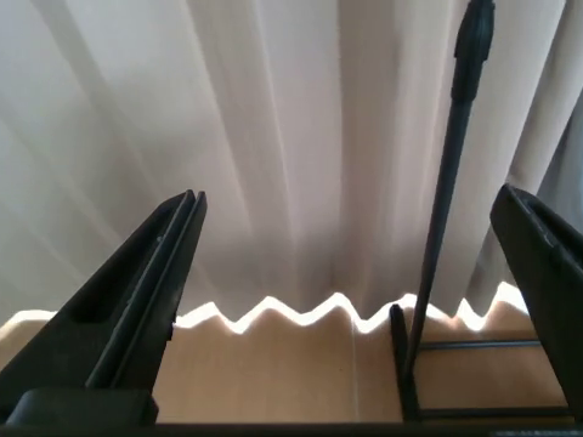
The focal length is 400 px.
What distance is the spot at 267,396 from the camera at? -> 100.7 centimeters
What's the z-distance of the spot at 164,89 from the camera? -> 64.9 centimeters
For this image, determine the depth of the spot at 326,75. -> 63.1 centimeters
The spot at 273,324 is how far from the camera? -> 114.3 centimeters
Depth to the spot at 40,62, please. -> 60.9 centimeters
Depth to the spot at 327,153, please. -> 73.5 centimeters
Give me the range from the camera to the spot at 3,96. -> 63.6 centimeters
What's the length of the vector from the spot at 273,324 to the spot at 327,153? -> 60.1 centimeters
